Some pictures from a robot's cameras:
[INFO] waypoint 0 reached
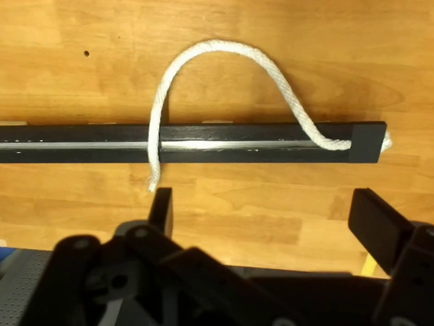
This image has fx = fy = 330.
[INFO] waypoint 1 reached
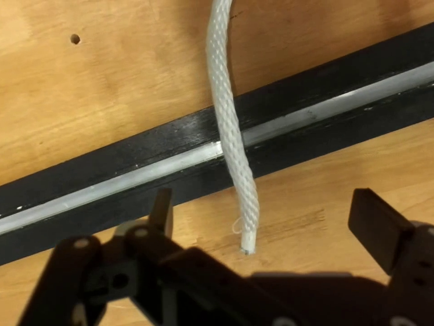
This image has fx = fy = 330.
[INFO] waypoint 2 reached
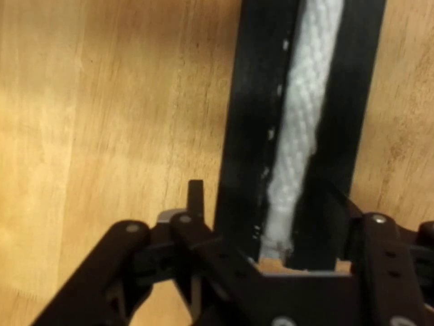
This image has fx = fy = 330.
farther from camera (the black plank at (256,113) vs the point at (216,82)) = the point at (216,82)
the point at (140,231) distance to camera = 113 millimetres
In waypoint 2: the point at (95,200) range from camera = 266 millimetres
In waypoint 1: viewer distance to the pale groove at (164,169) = 275 millimetres
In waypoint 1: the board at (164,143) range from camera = 269 millimetres
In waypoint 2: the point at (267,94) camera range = 157 millimetres
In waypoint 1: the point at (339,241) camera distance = 337 millimetres
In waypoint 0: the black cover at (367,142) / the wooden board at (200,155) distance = 265 millimetres
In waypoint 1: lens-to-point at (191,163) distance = 274 millimetres
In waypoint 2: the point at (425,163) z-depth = 212 millimetres
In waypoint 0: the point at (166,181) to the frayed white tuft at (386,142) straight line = 392 millimetres
